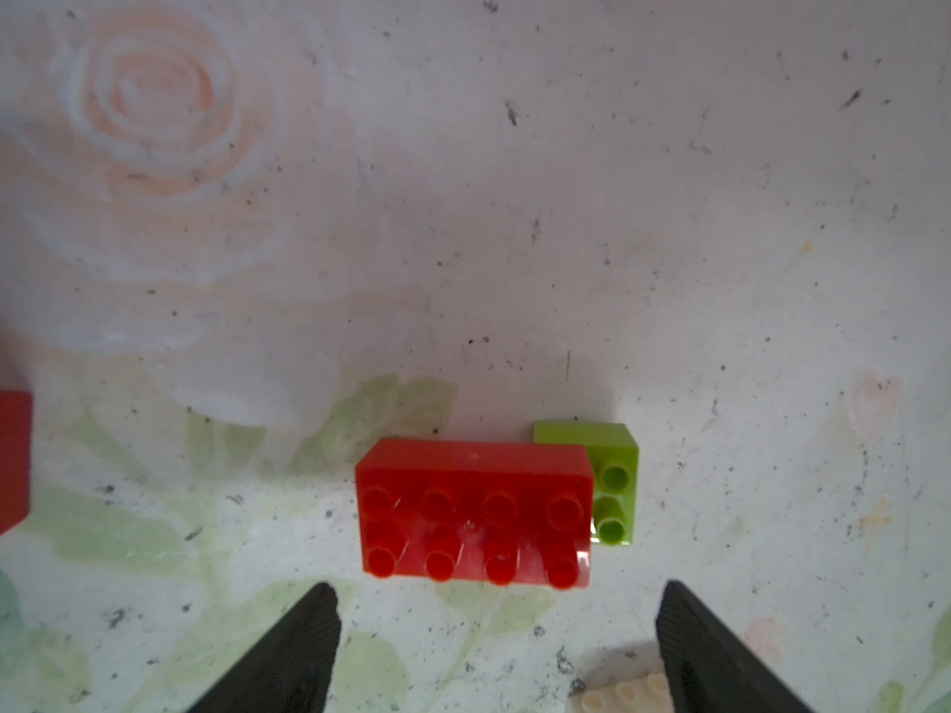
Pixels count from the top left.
Prompt: How far does the red lego brick seen at (466, 511) sit from the gripper fingertips (cm)? Reply in plain English.
Response: approx 2.3 centimeters

Prompt: vertical distance from gripper axis to the green brick seen at (613, 449) (end-effector frame) (cm)? Reply in plain English.
Response: 1.4 centimeters up in the wrist view.

Prompt: What lateral offset do the fingertips have to make up to be aligned with the green brick seen at (613, 449) (cm)? Reply in plain English.
Response: Close to 3.4 centimeters right.

Prompt: Report the distance the green brick seen at (613, 449) lies ahead of the fingertips along the gripper's heading. In cm, please. Reply in plain English.
Response: Approximately 3.6 centimeters.

